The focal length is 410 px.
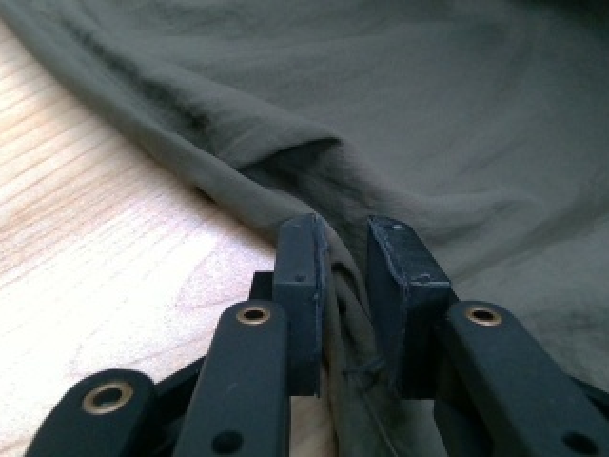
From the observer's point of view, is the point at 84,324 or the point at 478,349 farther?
the point at 84,324

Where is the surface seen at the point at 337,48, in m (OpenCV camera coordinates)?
(0.011, -0.057, 0.130)

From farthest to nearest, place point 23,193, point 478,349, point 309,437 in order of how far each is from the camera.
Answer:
point 23,193 → point 309,437 → point 478,349

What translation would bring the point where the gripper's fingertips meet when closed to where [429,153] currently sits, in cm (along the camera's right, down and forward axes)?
(2.6, -2.9, 0.5)

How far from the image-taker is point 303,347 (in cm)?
7.4

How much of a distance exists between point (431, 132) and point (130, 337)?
0.101 meters

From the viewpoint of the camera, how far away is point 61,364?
0.098 m

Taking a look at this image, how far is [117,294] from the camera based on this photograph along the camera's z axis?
10.6 centimetres

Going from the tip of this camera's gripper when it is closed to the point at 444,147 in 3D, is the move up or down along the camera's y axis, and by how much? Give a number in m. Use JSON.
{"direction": "up", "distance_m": 0.031}

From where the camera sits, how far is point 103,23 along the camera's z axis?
12.6 centimetres

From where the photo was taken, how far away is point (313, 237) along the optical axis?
3.41 inches

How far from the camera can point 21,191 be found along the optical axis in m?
0.114

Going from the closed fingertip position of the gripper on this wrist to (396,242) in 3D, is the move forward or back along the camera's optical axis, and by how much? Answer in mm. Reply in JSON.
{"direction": "back", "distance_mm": 28}

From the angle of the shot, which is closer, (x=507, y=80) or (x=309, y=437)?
(x=309, y=437)

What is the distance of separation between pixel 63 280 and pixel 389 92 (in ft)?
0.350

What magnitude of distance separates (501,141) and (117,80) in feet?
0.369

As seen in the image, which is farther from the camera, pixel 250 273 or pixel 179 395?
pixel 250 273

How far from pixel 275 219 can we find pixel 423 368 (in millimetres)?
46

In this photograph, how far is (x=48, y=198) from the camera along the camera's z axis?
0.114 m

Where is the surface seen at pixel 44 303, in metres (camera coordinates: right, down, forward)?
(-0.065, 0.019, 0.103)

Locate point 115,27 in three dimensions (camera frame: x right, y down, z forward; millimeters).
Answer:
(-58, -62, 127)

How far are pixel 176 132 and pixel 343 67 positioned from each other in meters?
0.056

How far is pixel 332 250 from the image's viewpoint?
0.099m

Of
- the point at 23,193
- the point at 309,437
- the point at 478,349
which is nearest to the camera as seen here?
the point at 478,349

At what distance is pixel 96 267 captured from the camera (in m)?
0.108

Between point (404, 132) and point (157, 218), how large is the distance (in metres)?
0.075

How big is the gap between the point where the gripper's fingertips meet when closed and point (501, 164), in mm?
55
